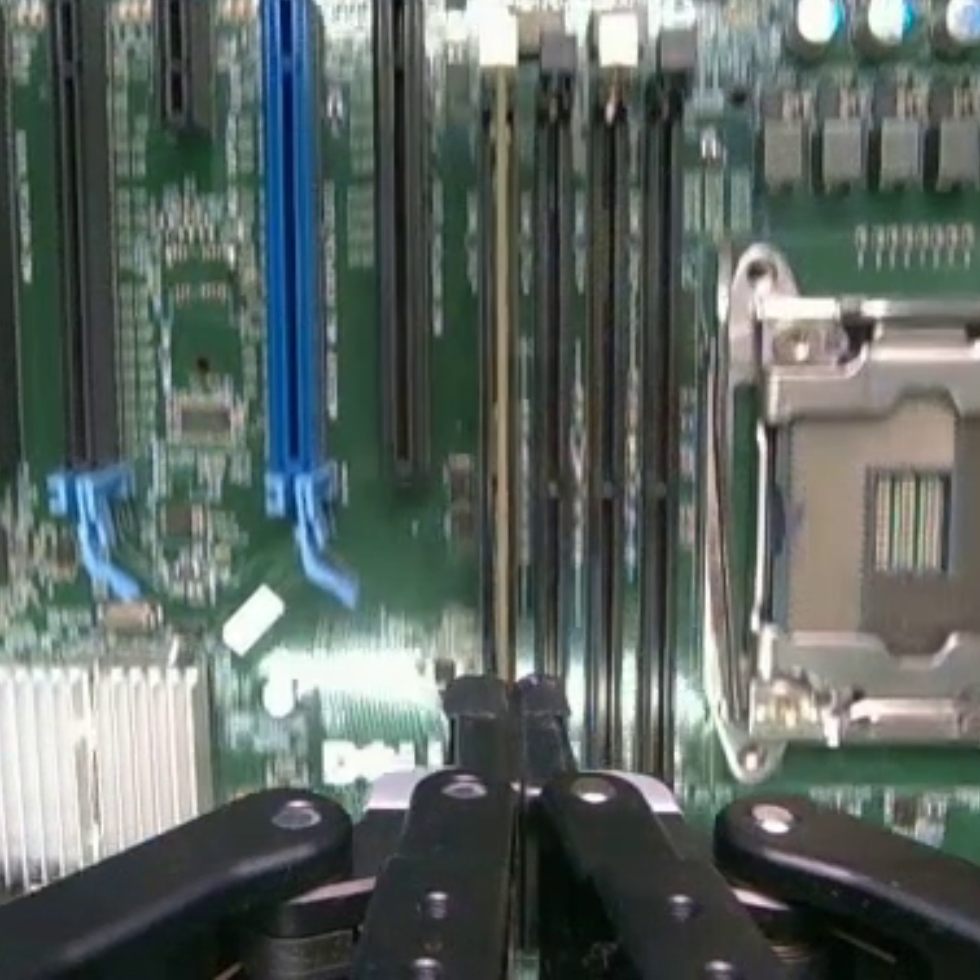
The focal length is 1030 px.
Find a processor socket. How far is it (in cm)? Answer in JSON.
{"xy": [921, 447], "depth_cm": 19.0}
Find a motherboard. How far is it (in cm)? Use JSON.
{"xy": [535, 208], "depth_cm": 19.1}
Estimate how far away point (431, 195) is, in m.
0.194
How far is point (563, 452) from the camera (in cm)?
19.5
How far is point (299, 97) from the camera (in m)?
0.187
